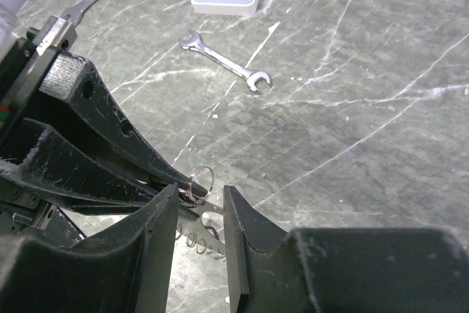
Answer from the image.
The TCP must translate sideways to align with the wrench located at 194,45, by 2.4 cm to the left.
To be level with the wrench located at 194,45, the gripper must still advance 34.6 cm.
